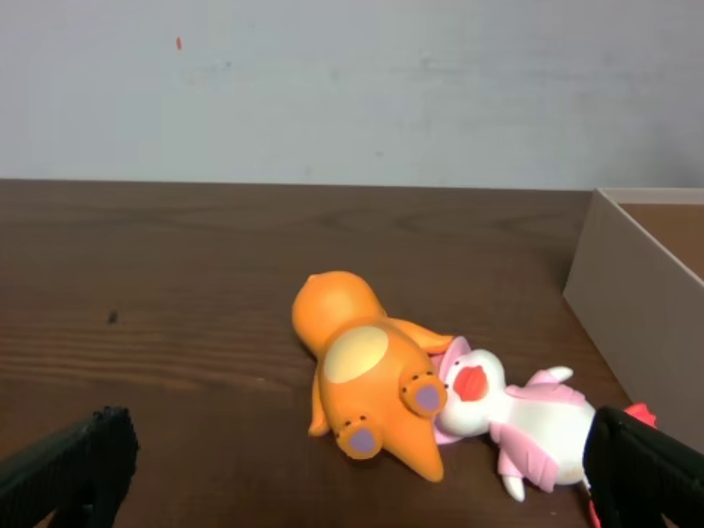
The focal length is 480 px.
> Can you tell me the distance from the gripper's fingers to the orange toy at pixel (x=380, y=395)? No need to be exact. Write numbers in words.
fifteen centimetres
> Find the distance between the white duck toy at pixel (x=536, y=417) and the camera. No need to be exact. Write numbers in words.
twenty-six centimetres
> How far sideways must you move the gripper to be aligned with the white duck toy at pixel (x=536, y=417)? No need to be exact. Write numbers in words.
right ten centimetres
